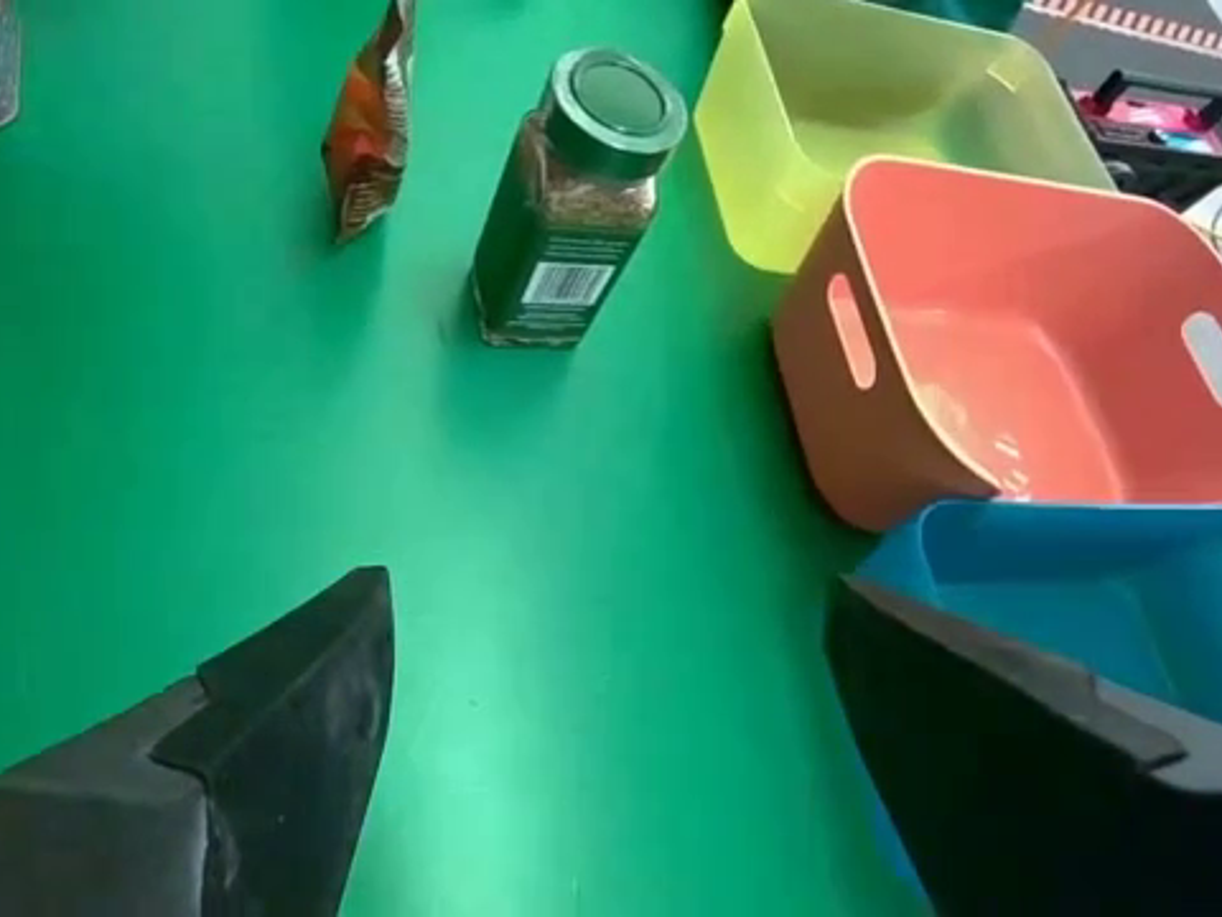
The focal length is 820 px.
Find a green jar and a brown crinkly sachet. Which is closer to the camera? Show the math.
Green jar: pixel (599, 136), depth ≈ 24.1 cm
Brown crinkly sachet: pixel (367, 138), depth ≈ 28.9 cm
Depths: 24.1 < 28.9
Closer: green jar
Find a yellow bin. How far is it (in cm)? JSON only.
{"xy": [849, 80], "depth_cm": 43.7}
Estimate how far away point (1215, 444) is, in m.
0.358
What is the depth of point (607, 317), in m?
0.352
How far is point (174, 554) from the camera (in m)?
0.255
